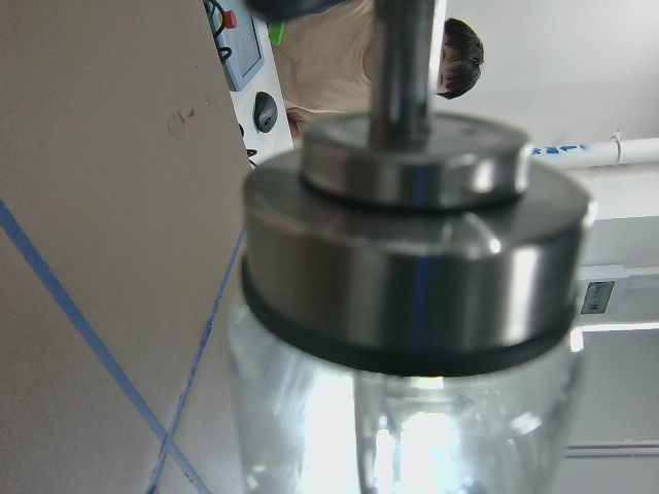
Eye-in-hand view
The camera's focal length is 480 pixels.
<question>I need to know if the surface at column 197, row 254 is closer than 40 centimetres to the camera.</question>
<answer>Nope.</answer>
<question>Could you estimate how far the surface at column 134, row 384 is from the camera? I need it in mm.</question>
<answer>372 millimetres, roughly.</answer>
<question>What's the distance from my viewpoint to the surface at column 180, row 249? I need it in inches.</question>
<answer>Roughly 18.2 inches.</answer>
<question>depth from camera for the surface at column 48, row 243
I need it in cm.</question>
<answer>Maybe 29.1 centimetres.</answer>
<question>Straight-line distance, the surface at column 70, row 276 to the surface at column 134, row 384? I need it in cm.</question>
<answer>Just about 11.0 centimetres.</answer>
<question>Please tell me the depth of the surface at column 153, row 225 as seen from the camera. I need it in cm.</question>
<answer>I'd estimate 41.5 centimetres.</answer>
